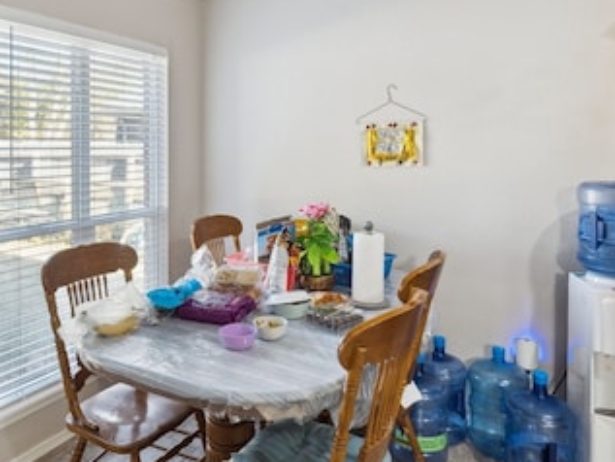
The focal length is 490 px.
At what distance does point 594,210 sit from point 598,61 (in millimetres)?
719

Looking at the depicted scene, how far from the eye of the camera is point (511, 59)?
2.61 meters

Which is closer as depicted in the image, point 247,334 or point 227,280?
point 247,334

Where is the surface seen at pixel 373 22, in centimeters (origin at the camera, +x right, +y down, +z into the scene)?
(37, -123, 283)

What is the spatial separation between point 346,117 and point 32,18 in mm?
1796

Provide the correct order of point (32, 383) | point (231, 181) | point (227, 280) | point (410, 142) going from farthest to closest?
point (231, 181), point (410, 142), point (32, 383), point (227, 280)

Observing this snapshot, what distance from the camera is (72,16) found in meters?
2.30

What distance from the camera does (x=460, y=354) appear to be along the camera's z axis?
2915 millimetres

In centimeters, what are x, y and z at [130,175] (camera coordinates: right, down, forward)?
(-108, -34, 286)

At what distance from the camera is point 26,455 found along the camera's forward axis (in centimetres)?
233

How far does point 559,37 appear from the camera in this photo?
2.52 metres

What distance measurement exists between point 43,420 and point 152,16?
2320mm

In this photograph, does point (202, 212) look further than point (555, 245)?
Yes

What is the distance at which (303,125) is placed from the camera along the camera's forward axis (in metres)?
3.10

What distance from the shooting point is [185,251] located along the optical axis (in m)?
3.33

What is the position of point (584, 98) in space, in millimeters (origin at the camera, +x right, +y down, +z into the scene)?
(1310, -661, 2521)

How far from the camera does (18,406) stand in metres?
2.26

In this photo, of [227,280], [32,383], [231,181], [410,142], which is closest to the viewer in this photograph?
[227,280]

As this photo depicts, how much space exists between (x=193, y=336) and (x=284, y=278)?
1.65 feet

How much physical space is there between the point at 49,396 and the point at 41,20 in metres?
1.85

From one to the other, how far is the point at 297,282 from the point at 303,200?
3.52 ft

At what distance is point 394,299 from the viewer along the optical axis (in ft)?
6.93

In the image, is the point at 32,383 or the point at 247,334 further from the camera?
the point at 32,383
